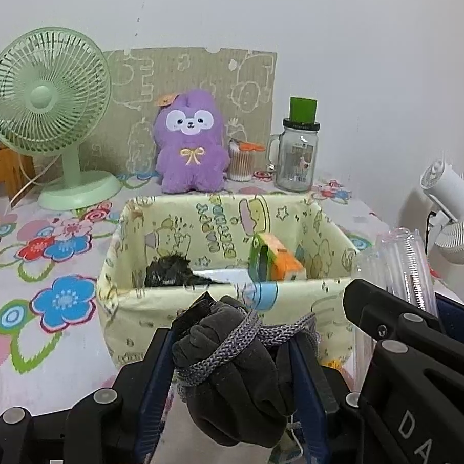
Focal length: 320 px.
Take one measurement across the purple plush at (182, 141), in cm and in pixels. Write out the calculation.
True size ≈ 12.9 cm
Edges: (156, 144), (223, 138)
Apparent size = sqrt((223 - 156)^2 + (144 - 138)^2) = 67 px
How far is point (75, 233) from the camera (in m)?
0.439
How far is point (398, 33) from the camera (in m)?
0.560
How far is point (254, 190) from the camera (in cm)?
60.5
